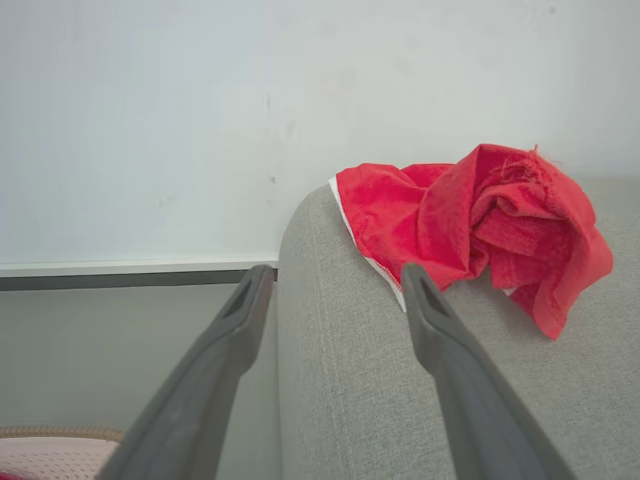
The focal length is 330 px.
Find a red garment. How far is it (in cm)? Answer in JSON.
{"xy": [495, 211], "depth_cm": 21.8}
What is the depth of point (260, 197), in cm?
57.0
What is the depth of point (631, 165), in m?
0.63
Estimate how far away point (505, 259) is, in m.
0.23
